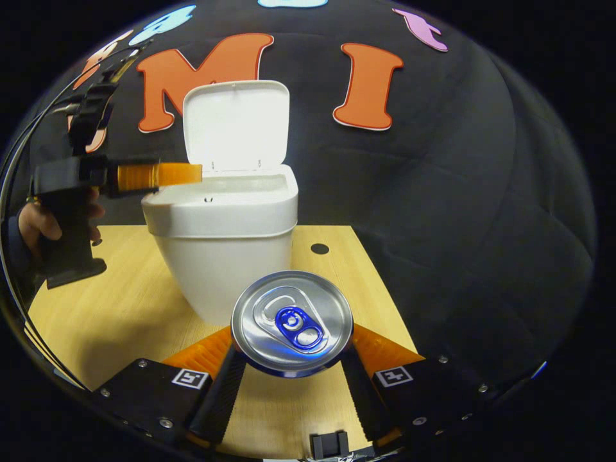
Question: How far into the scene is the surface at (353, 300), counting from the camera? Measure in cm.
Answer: 41.2 cm.

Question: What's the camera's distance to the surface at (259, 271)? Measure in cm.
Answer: 25.5 cm.

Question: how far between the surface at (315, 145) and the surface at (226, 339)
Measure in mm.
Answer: 487 mm.

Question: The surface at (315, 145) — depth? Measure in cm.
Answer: 47.0 cm.

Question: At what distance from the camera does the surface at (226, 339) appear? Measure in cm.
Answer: 10.6 cm.

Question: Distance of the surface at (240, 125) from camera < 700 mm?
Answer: Yes.

